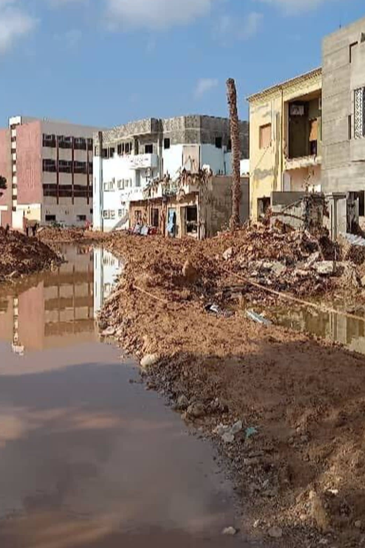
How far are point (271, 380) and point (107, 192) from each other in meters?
57.1

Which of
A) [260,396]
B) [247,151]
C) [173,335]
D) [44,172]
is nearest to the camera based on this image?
[260,396]

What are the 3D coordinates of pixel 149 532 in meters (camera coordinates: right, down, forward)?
(-0.25, 1.95, 4.88)

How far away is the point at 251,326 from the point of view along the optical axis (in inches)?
484

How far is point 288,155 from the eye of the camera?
36180 mm

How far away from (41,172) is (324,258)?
6260 centimetres

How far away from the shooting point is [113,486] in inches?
224

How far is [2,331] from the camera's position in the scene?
14.3 metres

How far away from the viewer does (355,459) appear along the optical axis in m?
5.54

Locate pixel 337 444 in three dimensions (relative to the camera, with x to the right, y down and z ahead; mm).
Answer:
(1429, 1570, 5981)

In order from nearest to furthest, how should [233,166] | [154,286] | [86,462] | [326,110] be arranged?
[86,462], [154,286], [326,110], [233,166]

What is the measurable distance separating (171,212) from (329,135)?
20791mm

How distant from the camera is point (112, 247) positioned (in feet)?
134

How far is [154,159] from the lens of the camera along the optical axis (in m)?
57.1

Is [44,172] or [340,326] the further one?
[44,172]

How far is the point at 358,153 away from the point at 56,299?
12254 mm

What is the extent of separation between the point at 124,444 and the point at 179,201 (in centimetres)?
3972

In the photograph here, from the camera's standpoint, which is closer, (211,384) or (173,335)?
(211,384)

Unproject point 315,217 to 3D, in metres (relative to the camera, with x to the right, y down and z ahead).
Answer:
(4.93, -2.07, 24.11)

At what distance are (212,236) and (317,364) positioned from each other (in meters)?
32.3

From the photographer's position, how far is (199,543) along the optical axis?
4.70m

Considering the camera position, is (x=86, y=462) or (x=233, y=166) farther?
(x=233, y=166)

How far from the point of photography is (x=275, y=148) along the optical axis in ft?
121
